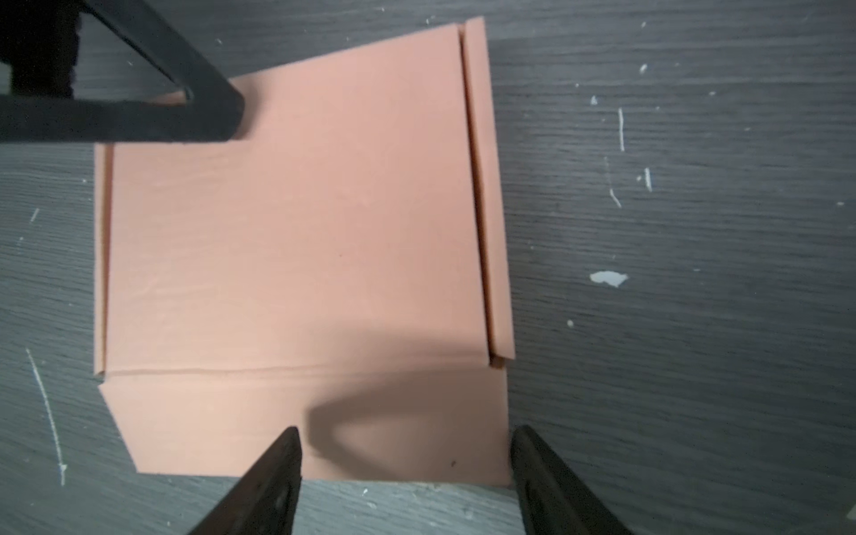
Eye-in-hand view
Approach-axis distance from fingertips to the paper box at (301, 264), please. 31 millimeters
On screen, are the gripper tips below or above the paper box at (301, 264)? below
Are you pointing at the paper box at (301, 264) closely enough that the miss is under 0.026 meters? no
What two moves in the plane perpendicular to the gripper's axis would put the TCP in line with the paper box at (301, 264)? left by 35 millimeters, up by 43 millimeters
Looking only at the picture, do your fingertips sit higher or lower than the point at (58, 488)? higher
